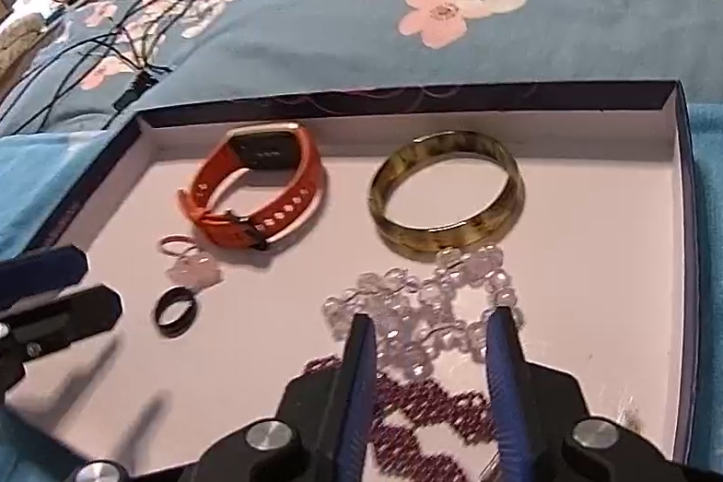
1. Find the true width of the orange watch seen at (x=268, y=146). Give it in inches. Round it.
3 inches.
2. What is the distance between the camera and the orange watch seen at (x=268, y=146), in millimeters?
262 millimeters.
